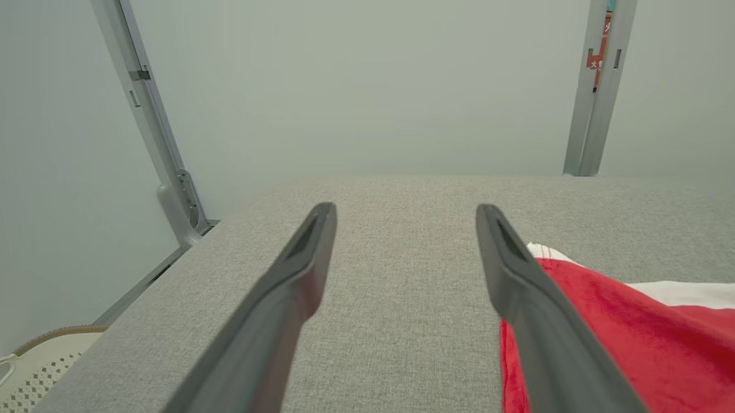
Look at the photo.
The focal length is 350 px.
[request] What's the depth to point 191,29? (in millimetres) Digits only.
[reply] 770
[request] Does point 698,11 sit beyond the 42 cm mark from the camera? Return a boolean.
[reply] True
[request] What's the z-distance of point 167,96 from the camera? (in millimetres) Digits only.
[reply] 868
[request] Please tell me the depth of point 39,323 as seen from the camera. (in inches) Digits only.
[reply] 24.4
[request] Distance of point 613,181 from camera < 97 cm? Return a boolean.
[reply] True
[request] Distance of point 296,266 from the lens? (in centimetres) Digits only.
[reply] 8.4
